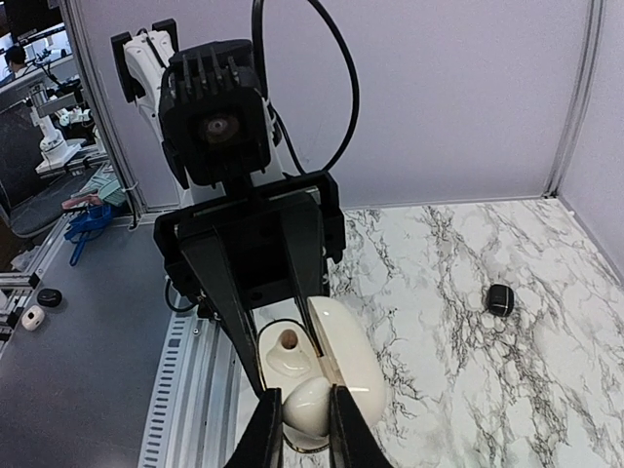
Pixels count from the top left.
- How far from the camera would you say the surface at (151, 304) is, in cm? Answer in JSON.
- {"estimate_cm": 52.4}
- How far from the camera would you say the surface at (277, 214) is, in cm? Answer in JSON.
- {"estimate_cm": 16.0}
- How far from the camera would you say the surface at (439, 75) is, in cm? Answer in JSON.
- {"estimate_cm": 54.9}
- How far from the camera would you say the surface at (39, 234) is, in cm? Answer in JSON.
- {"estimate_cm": 138.4}
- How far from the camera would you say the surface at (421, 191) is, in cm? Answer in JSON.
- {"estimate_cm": 72.1}
